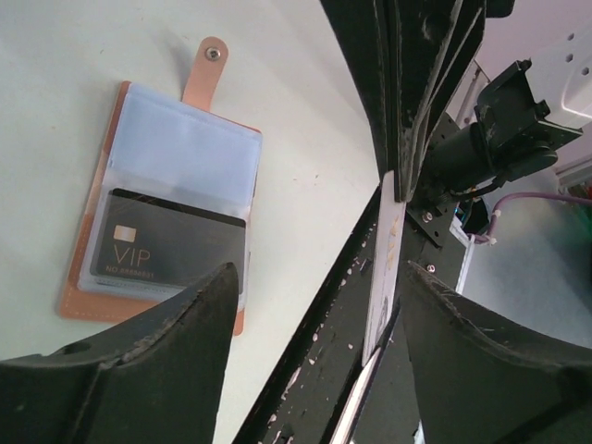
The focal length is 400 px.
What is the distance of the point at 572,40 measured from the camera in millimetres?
295

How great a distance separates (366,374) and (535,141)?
0.249 m

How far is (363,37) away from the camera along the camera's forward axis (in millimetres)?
126

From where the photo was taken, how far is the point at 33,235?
0.219 meters

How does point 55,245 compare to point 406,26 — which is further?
point 55,245

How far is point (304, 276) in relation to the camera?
1.007 feet

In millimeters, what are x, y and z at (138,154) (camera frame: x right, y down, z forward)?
(-98, -43, 255)

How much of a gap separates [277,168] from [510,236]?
1.154 feet

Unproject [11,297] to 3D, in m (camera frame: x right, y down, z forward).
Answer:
(-0.140, 0.037, 0.205)

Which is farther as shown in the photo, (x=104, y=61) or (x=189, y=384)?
(x=104, y=61)

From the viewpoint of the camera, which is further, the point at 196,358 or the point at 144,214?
the point at 144,214

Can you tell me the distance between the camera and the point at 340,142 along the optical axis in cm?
38.5

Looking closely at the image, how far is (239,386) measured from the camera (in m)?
0.250

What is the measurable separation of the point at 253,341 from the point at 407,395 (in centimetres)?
14.1

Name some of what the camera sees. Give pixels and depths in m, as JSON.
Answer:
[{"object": "black VIP credit card", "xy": [170, 242], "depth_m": 0.244}, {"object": "card holder", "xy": [170, 153], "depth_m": 0.266}, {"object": "pale credit card", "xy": [386, 250], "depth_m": 0.173}]

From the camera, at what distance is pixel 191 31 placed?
328 millimetres

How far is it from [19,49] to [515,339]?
30.1 cm

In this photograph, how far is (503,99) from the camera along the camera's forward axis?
1.147 feet
